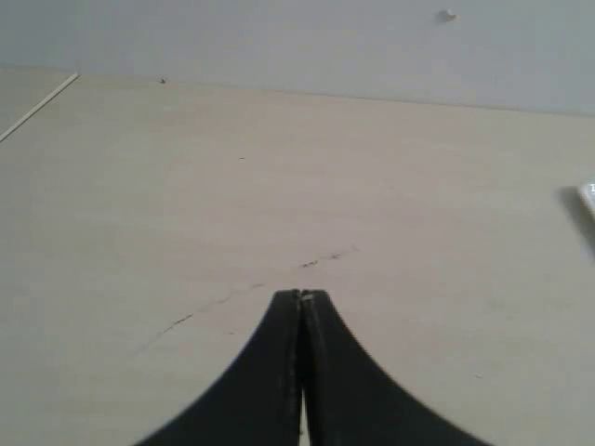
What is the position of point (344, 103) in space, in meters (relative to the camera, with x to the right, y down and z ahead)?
(0.071, -0.143, 0.663)

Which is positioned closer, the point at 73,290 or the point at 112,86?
the point at 73,290

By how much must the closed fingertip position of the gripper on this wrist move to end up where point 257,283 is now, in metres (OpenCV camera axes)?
(-0.032, 0.034, 0.250)

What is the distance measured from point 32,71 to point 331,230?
550 mm

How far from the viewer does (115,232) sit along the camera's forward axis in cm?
41.1

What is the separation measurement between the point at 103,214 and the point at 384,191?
28.1 centimetres

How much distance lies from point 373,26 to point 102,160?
1.271ft

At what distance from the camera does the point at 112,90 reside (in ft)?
2.147

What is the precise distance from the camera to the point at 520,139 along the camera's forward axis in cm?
59.9

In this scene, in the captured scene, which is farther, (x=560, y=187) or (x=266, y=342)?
(x=560, y=187)

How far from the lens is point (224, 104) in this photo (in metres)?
0.638

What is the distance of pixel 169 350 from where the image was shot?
0.316 metres

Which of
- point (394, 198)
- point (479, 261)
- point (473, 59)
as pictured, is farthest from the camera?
point (473, 59)

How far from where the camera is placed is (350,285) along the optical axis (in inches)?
14.73

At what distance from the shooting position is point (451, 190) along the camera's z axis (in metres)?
0.494

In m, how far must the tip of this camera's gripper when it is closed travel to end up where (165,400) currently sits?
0.208

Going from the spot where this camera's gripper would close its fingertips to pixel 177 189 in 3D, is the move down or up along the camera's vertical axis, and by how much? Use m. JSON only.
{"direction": "up", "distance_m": 0.046}

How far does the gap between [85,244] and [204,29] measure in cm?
37.3

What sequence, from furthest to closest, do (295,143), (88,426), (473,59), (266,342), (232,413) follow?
(473,59), (295,143), (88,426), (266,342), (232,413)

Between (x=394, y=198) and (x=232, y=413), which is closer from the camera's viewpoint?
(x=232, y=413)

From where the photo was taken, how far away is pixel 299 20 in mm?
623

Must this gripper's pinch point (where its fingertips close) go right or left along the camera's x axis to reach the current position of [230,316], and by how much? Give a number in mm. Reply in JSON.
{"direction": "left", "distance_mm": 51}

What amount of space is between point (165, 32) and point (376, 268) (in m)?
0.466

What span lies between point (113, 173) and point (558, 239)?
44.8 centimetres

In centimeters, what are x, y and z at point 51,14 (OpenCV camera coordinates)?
(-34.0, -26.2, 64.5)

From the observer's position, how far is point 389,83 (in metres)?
0.670

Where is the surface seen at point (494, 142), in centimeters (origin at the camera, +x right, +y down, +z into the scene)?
(25.4, -7.7, 59.0)
